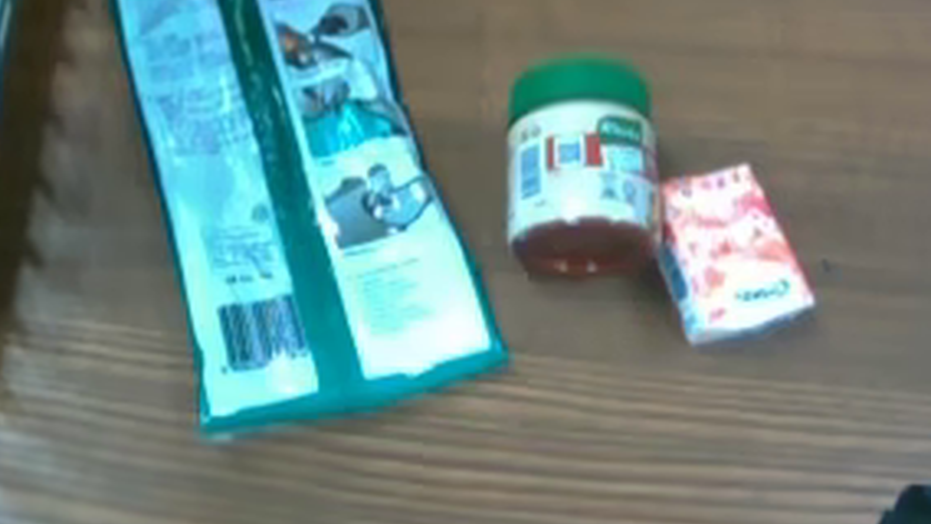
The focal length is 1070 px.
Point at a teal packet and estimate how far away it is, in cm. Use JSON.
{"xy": [329, 276], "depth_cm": 48.6}
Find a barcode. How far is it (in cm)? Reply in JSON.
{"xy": [263, 329], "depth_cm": 47.3}
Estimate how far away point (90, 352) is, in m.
0.484
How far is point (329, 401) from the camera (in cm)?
46.1
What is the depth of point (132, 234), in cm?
51.0
